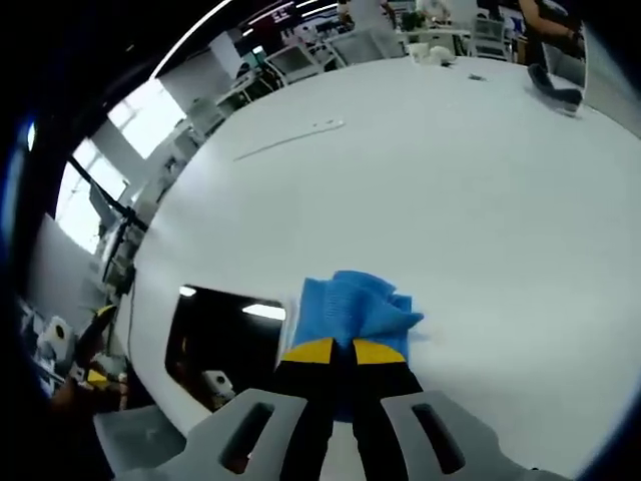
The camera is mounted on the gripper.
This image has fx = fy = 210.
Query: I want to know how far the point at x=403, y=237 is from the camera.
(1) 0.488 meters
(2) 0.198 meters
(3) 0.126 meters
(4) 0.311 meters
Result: (2)
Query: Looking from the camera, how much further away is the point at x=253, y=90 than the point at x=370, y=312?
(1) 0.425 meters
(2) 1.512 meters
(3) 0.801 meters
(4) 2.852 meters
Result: (4)
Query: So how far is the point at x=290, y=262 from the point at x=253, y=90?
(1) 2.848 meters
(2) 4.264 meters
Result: (2)
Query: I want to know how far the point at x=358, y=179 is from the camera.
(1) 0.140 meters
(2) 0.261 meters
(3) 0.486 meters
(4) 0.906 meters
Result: (2)
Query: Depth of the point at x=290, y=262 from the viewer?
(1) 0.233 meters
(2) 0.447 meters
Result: (1)
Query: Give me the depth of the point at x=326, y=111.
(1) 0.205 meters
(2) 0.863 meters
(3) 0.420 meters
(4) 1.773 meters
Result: (3)
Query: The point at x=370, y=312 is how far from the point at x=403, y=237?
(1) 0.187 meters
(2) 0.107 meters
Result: (2)
